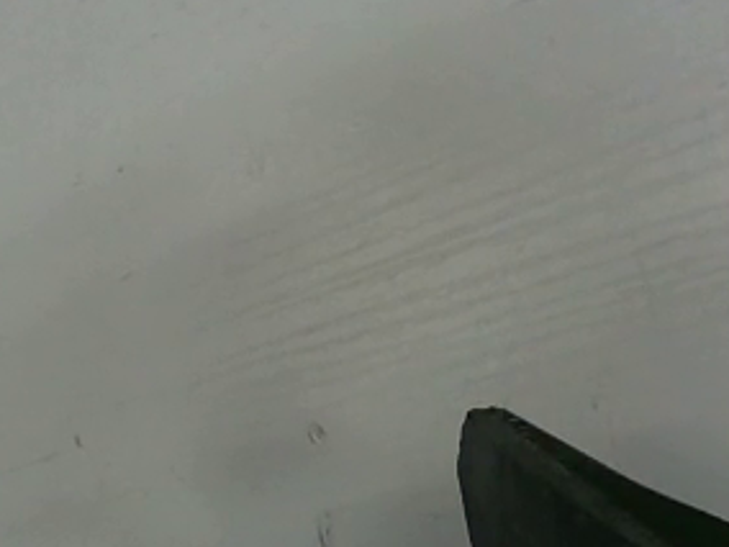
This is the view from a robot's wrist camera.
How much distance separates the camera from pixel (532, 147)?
The depth is 20.7 cm.
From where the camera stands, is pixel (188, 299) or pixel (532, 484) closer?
Pixel (532, 484) is closest.
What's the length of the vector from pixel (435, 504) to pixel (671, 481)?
That's roughly 4.4 cm.
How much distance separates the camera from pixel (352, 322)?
I'd estimate 21.4 cm.
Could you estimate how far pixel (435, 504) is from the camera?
20.6 cm.
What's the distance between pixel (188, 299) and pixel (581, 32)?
Approximately 9.9 cm.
